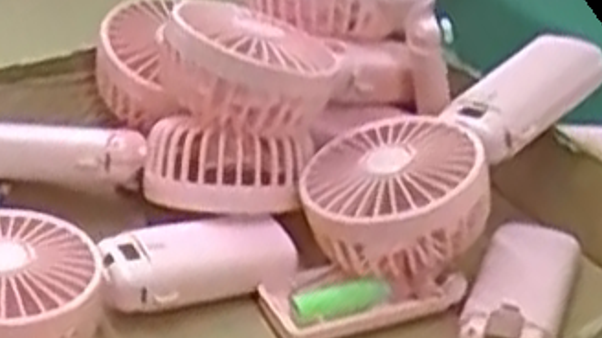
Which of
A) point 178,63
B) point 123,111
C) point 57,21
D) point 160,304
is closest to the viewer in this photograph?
point 160,304

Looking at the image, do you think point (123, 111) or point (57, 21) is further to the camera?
point (57, 21)

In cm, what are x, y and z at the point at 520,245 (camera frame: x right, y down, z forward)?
(10.9, 3.8, 58.2)

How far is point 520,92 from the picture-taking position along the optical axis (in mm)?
590

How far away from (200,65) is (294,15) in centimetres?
9.0

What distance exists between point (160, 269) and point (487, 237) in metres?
0.171

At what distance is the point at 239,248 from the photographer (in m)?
0.557

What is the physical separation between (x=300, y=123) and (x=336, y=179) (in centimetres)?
3.3

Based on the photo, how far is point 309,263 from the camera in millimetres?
567

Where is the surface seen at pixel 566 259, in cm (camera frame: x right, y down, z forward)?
(13.1, 4.5, 58.0)

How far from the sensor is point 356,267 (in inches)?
21.69

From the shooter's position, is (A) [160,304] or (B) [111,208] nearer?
(A) [160,304]

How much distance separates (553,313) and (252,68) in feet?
0.596

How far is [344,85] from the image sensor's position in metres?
0.612

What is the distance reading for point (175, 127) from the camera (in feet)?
1.947

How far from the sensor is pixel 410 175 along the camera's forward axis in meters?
0.546

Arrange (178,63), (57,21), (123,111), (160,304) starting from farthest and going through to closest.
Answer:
(57,21)
(123,111)
(178,63)
(160,304)

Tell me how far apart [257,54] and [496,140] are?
0.405 ft

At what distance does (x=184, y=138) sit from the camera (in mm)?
584

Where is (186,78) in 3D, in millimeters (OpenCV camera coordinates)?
(-58, -46, 586)

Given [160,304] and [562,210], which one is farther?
[562,210]

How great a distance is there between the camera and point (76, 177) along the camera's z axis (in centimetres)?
59.5

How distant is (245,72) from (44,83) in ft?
0.509
